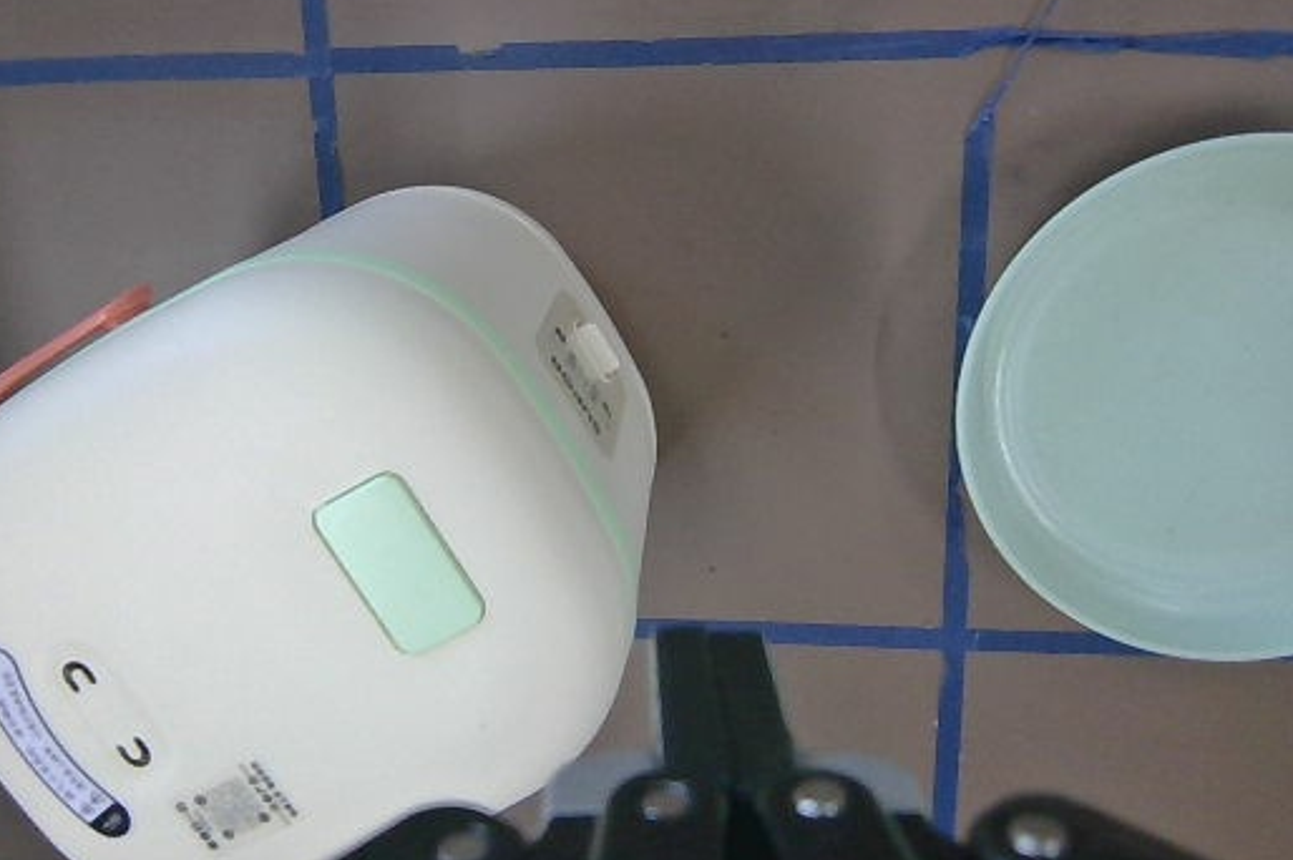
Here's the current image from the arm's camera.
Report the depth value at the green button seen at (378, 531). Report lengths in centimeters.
About 28 cm from the camera.
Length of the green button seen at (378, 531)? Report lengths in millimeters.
Best guess, 44 mm.
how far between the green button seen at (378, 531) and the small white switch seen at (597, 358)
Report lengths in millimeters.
About 114 mm apart.
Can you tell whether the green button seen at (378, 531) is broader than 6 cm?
No.
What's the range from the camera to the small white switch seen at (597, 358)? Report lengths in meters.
0.38 m, roughly.
